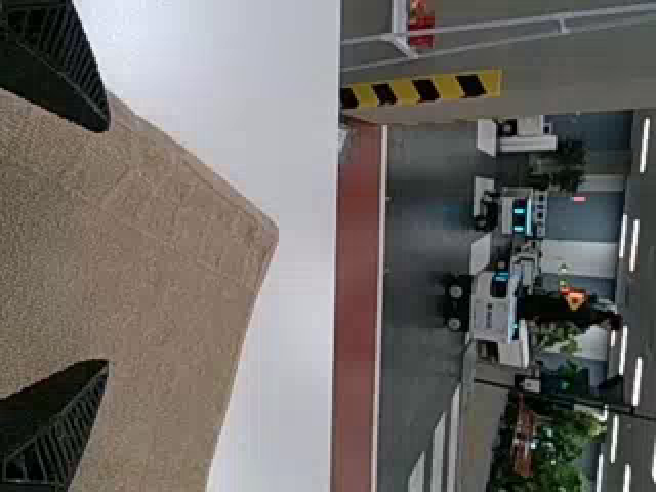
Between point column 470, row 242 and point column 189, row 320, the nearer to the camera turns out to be point column 189, row 320.
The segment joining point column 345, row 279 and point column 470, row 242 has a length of 4.04 meters.
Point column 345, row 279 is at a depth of 2.67 meters.
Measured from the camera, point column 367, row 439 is 3.18 meters away.
